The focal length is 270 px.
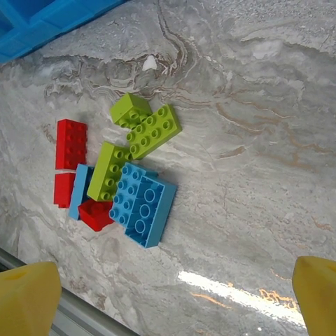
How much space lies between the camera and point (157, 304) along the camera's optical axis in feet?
0.893

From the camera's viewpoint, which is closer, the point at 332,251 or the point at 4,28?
the point at 332,251

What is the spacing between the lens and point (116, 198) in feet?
0.955

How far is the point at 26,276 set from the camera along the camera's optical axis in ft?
0.256

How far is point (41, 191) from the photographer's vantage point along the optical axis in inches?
16.64

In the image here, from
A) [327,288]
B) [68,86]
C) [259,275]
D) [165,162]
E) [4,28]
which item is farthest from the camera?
[4,28]

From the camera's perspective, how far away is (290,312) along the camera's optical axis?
199 mm

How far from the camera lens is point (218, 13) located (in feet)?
0.862

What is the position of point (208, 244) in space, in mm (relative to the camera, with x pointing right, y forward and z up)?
(36, 245, -68)

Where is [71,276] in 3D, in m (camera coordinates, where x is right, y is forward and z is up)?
(-0.126, 0.358, -0.142)

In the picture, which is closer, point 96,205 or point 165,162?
point 165,162

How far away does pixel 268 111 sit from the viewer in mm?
224

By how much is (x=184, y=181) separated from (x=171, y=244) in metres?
0.064

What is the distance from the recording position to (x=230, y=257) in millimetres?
232

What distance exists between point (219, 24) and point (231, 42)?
25mm

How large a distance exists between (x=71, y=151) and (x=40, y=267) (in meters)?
0.278

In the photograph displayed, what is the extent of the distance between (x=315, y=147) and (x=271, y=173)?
37mm
